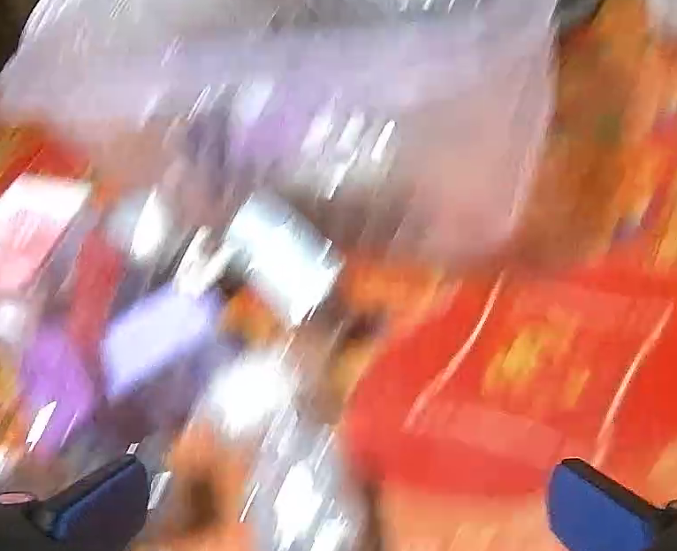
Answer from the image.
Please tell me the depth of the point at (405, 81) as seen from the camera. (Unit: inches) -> 7.8in.
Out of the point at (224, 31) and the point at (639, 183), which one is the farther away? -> The point at (224, 31).
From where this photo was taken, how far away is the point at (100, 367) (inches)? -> 10.6in.
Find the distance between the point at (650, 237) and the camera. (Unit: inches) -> 11.1in.
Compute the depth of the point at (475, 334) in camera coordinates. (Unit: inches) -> 10.9in.
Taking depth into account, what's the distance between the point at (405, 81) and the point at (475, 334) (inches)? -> 4.8in.
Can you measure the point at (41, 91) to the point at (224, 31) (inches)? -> 7.1in.
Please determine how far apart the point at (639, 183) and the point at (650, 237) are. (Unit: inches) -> 1.5in.
